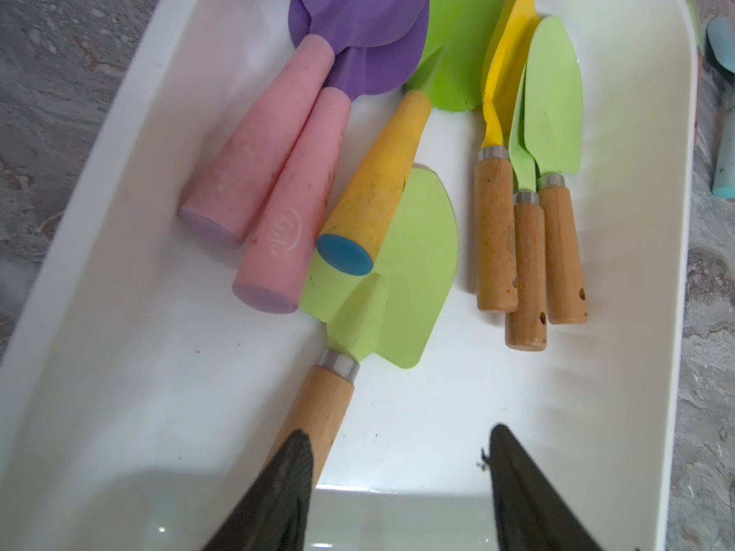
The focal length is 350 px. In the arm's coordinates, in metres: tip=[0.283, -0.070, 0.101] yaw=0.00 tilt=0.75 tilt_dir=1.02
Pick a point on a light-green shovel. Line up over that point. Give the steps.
Light-green shovel: pixel (384, 276)
Going straight down, the gripper lands at: (337, 390)
Gap right in the image ≈ 0.023 m
Gap up in the image ≈ 0.046 m
Image right, in the arm's axes = (cos(yaw), sin(yaw)) = (cos(0.00), sin(0.00)) = (1.000, 0.000)
Image up, in the arm's axes = (-sin(yaw), cos(yaw)) = (0.000, 1.000)
Move = gap right × image right + gap up × image up = 0.023 × (1.000, 0.000) + 0.046 × (0.000, 1.000) = (0.023, 0.046) m
New position = tip + move = (0.283, -0.070) + (0.023, 0.046) = (0.306, -0.024) m
Length of the move = √(0.023² + 0.046²) = 0.051 m
Lined up to begin with (within 0.02 m)? 0.051 ≥ 0.02, so no
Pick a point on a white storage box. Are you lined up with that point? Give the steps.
White storage box: pixel (674, 302)
Going straight down, the gripper lands at: (337, 390)
Gap right in the image ≈ 0.164 m
Gap up in the image ≈ 0.034 m
Image right, in the arm's axes = (cos(yaw), sin(yaw)) = (cos(0.00), sin(0.00)) = (1.000, 0.000)
Image up, in the arm's axes = (-sin(yaw), cos(yaw)) = (0.000, 1.000)
Move = gap right × image right + gap up × image up = 0.164 × (1.000, 0.000) + 0.034 × (0.000, 1.000) = (0.164, 0.034) m
New position = tip + move = (0.283, -0.070) + (0.164, 0.034) = (0.447, -0.036) m
Length of the move = √(0.164² + 0.034²) = 0.167 m
Lined up (within 0.02 m)? 0.167 ≥ 0.02, so no
